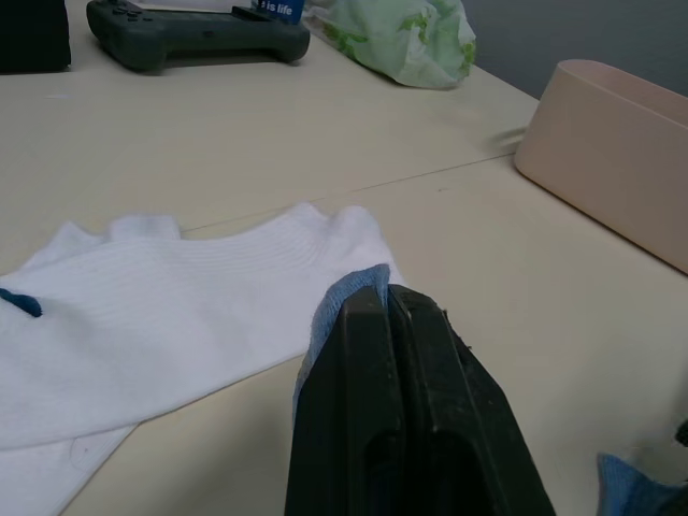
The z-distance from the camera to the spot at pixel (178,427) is 0.157 m.
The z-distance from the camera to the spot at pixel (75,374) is 0.156 m.
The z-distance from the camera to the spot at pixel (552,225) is 0.360 m.
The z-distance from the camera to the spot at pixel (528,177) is 0.418 m.
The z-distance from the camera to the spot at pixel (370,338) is 0.069 m.
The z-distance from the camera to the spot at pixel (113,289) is 0.185 m.
